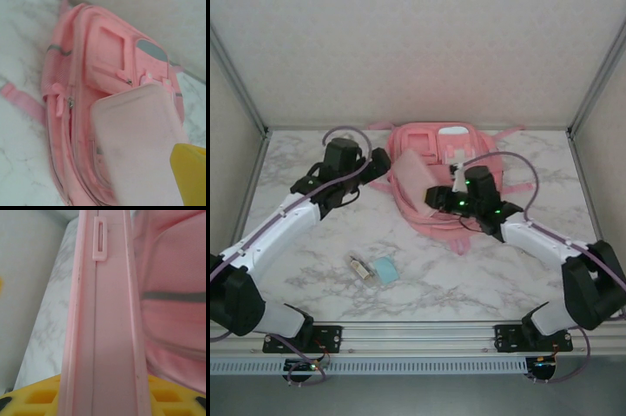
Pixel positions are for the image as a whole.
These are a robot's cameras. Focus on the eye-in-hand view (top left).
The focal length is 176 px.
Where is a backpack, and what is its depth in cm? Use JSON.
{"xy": [108, 53], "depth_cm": 33.7}
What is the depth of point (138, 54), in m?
0.386
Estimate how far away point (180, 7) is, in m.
0.407
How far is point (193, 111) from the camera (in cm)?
59.3
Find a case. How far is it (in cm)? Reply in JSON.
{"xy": [139, 138], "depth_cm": 21.7}
